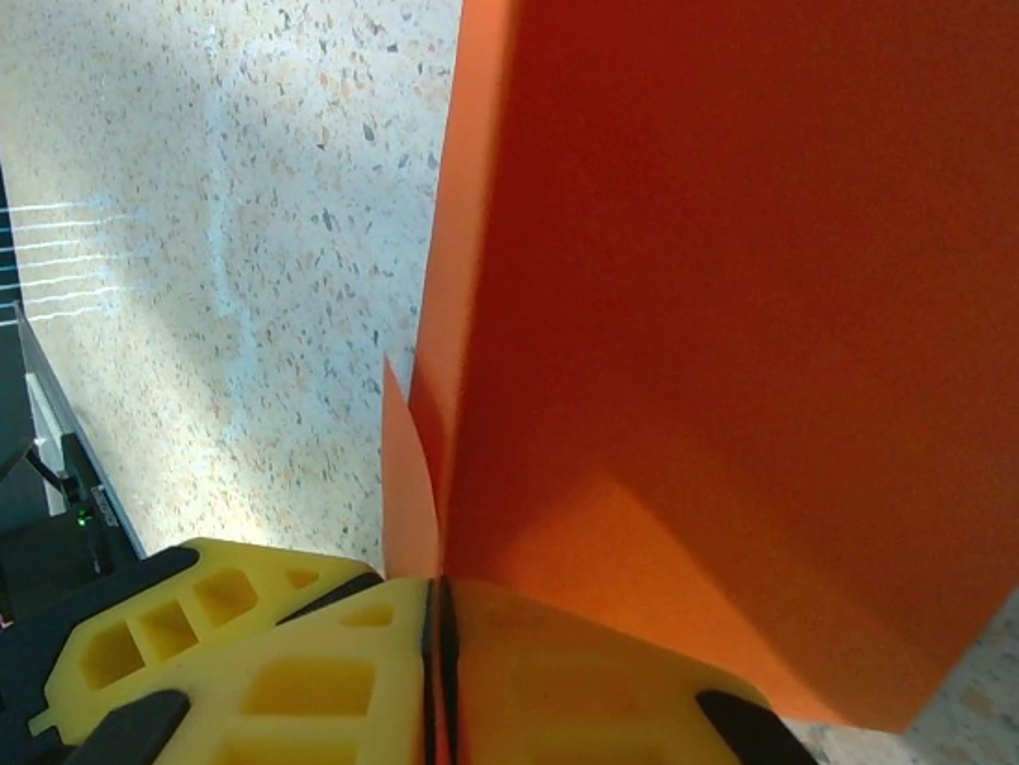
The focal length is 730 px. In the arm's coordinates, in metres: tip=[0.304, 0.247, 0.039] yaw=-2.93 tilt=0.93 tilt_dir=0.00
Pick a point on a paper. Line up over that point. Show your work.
Paper: pixel (723, 263)
Going straight down, the gripper lands at: (537, 565)
Offset right in the picture ≈ 0.021 m
Offset up in the picture ≈ 0.046 m
Picture right, in the arm's axes = (cos(yaw), sin(yaw)) = (cos(-2.93), sin(-2.93)) = (-0.978, -0.210)
Picture up, in the arm's axes = (-sin(yaw), cos(yaw)) = (0.210, -0.978)
Move = offset right * picture right + offset up * picture up = 0.021 * (-0.978, -0.210) + 0.046 * (0.210, -0.978) = (-0.011, -0.049) m
Goal = tip + move = (0.304, 0.247) + (-0.011, -0.049) = (0.293, 0.198) m
Distance to move = sqrt((-0.011)^2 + (-0.049)^2) = 0.050 m
Lined up before moving (within 0.02 m)? 0.050 >= 0.02, so no
